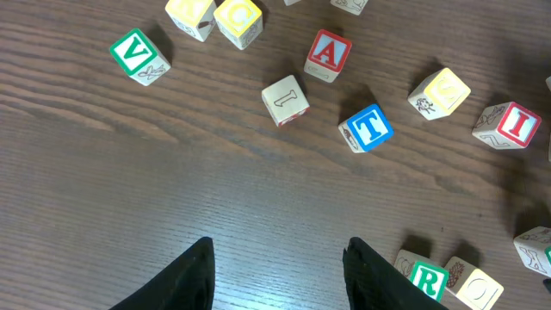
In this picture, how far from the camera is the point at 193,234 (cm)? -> 25.4cm
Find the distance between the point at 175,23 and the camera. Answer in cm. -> 25.6cm
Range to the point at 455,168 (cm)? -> 25.9cm
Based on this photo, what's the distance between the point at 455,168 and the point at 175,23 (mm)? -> 293mm
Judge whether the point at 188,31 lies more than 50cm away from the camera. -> no
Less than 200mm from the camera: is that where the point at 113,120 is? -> no
